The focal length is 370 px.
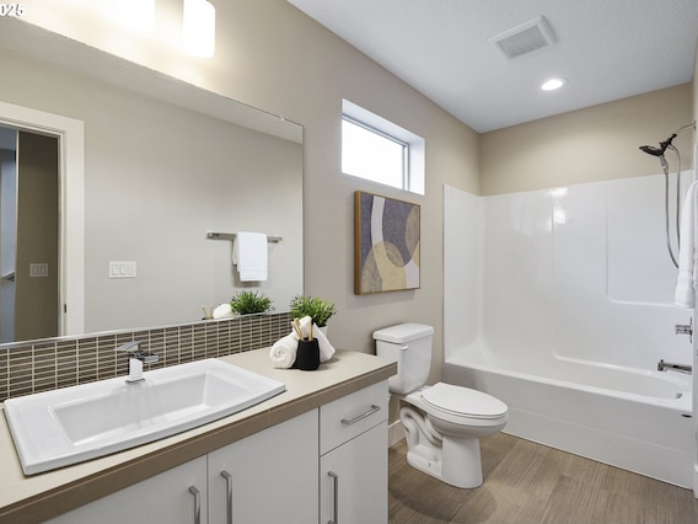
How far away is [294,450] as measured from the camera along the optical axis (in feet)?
3.64

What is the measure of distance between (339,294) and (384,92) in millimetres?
1340

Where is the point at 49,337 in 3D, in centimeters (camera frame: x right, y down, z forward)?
(-92, 23, 118)

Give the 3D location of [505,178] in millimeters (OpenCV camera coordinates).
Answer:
(1465, -773, 3411)

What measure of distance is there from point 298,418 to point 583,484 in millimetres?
1933

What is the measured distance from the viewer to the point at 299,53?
1899mm

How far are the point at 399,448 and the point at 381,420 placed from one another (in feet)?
4.15

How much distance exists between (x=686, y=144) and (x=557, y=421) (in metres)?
2.14

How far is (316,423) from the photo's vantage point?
3.88 feet

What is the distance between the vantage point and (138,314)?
4.45 feet

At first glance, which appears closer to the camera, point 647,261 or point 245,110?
point 245,110

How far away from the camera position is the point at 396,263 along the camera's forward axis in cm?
250

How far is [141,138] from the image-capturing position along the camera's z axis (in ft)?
4.53

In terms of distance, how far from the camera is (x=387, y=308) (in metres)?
2.47

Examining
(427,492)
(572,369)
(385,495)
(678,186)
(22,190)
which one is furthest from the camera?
(572,369)

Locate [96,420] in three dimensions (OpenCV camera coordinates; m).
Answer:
(-0.72, 0.45, 1.09)

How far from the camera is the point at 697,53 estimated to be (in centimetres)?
207

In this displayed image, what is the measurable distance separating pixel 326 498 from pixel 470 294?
8.20ft

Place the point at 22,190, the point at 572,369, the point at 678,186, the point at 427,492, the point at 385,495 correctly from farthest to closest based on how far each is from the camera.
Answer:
the point at 572,369
the point at 678,186
the point at 427,492
the point at 385,495
the point at 22,190

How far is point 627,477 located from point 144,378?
2609mm

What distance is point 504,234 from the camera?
3.38 metres

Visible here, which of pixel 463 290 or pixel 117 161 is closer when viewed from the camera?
pixel 117 161

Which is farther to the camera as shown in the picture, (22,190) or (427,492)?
(427,492)
